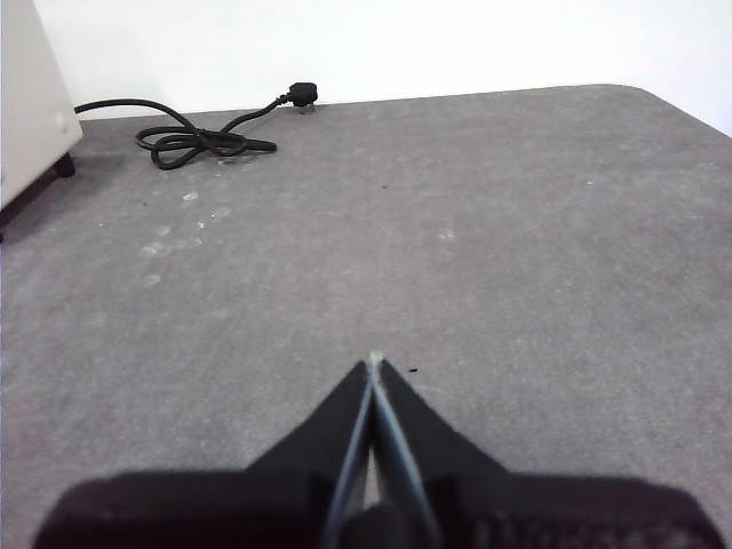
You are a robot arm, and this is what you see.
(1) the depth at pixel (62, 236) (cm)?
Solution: Around 43.3cm
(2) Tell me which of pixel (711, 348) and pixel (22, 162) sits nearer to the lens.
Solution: Pixel (711, 348)
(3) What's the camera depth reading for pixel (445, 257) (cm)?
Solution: Around 38.1cm
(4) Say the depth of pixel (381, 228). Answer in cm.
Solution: Around 42.2cm
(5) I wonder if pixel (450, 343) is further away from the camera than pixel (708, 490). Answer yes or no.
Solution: Yes
